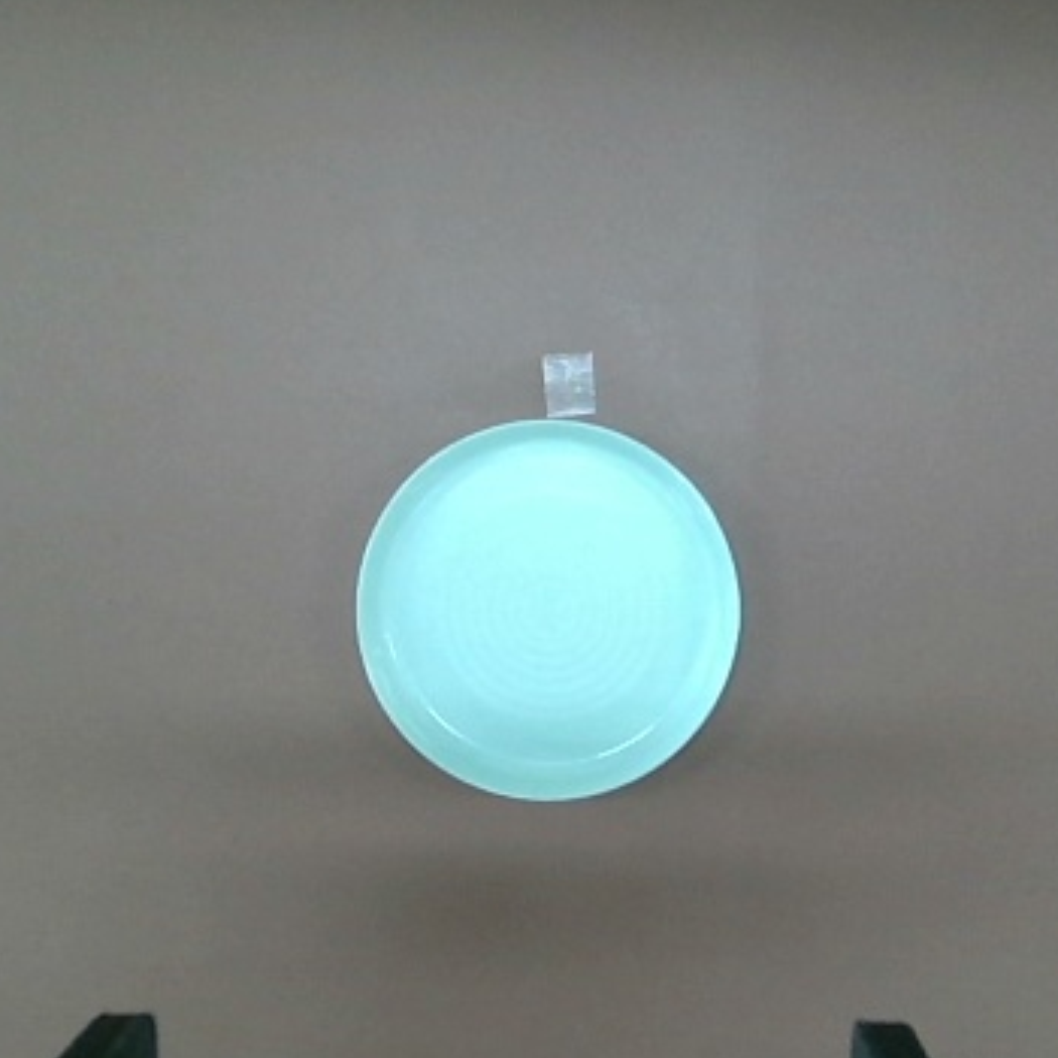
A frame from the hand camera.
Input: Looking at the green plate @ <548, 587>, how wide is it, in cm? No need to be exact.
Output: Approximately 19 cm
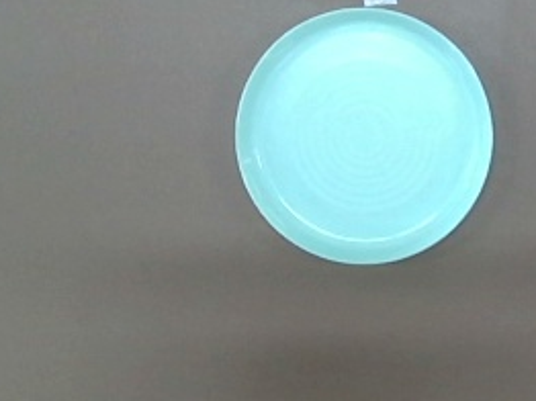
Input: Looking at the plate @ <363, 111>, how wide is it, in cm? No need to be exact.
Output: Approximately 19 cm
